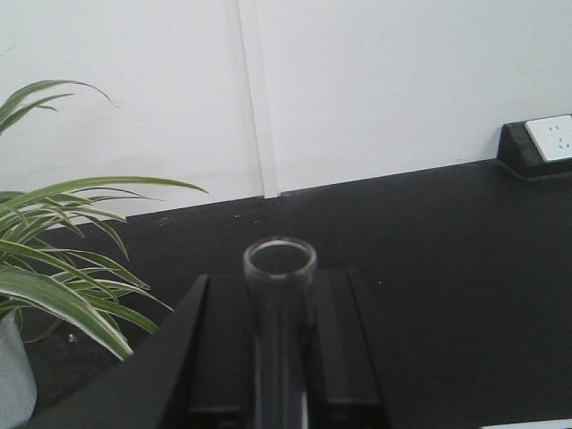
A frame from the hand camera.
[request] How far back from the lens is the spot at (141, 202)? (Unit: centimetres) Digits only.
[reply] 79.2
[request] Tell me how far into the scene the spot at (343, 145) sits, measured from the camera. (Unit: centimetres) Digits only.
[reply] 78.8
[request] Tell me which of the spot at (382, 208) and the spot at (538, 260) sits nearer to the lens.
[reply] spot at (538, 260)
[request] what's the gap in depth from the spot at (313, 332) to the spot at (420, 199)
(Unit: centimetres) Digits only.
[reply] 65.2
